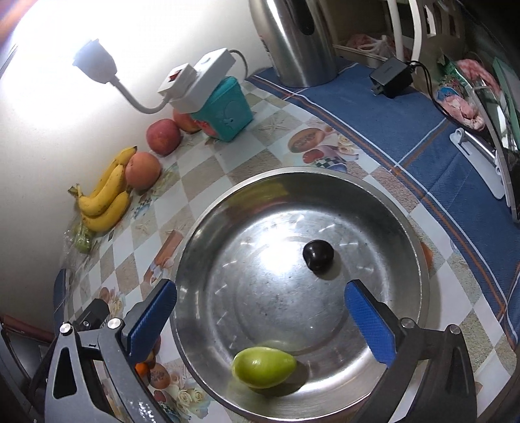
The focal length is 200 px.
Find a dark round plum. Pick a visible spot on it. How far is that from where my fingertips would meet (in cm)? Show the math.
Where the fingertips would meet: pixel (260, 278), depth ≈ 12.9 cm
Dark round plum: pixel (318, 255), depth ≈ 15.6 cm
Ahead = object depth - fingertip depth = 15.6 - 12.9 = 2.7 cm
Right of the fingertips ≈ 4.8 cm
Down from the fingertips ≈ -1.0 cm
Distance = √(ahead² + right² + down²) = √(2.7² + 4.8² + (-1.0)²) = 5.6 cm
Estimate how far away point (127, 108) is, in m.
0.32
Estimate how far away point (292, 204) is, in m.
0.20
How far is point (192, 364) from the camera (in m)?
0.14
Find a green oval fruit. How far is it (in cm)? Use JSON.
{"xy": [264, 367], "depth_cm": 12.3}
